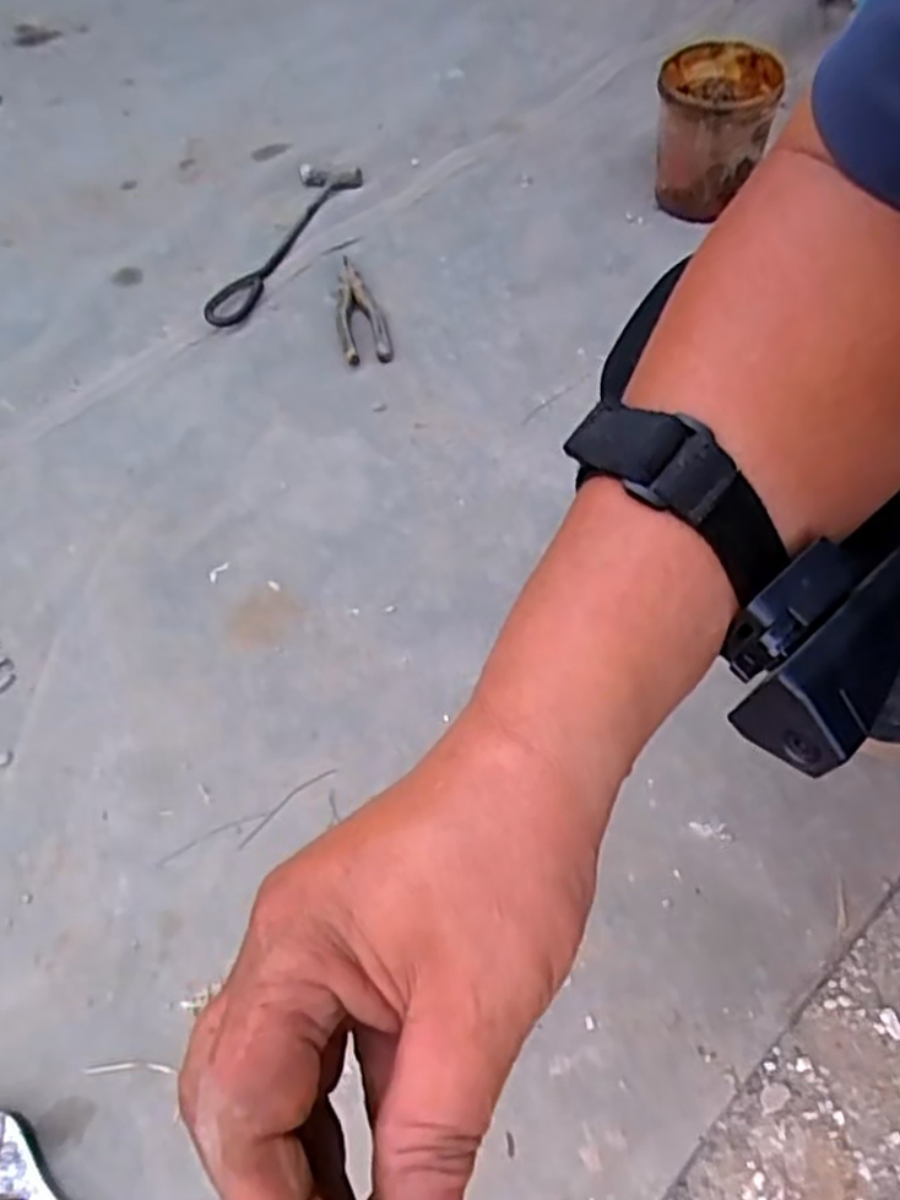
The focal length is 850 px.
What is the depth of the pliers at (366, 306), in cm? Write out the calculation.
Opposite edges: (344, 257), (387, 363)
Actual size parallel to the image plane ~ 12.2 cm
Apparent size = sqrt((387 - 344)**2 + (363 - 257)**2) = 114 px
Distance from the camera = focal length * actual size / apparent size = 850 * 12.2 / 114 = 91.0 cm
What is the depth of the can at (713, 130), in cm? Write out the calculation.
Opposite edges: (708, 40), (708, 222)
Actual size parallel to the image plane ~ 19.4 cm
Apparent size = 222 - 40 = 182 px
Distance from the camera = focal length * actual size / apparent size = 850 * 19.4 / 182 = 90.6 cm
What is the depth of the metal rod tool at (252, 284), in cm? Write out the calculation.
Opposite edges: (356, 167), (216, 329)
Actual size parallel to the image plane ~ 25.1 cm
Apparent size = sqrt((356 - 216)**2 + (329 - 167)**2) = 214 px
Distance from the camera = focal length * actual size / apparent size = 850 * 25.1 / 214 = 99.7 cm
